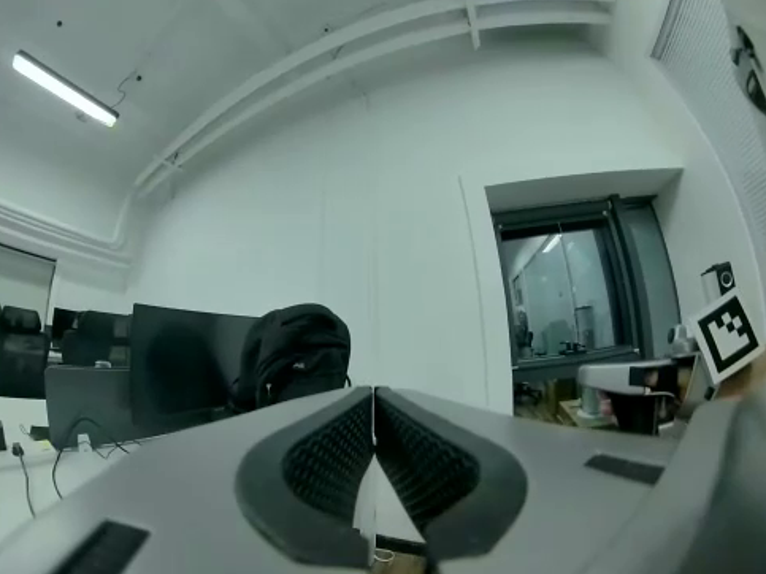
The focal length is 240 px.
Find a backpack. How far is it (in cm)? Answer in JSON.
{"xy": [294, 354], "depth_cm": 56.0}
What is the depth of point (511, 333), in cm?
108.2
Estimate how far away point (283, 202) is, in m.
1.554
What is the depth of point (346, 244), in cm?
126.5
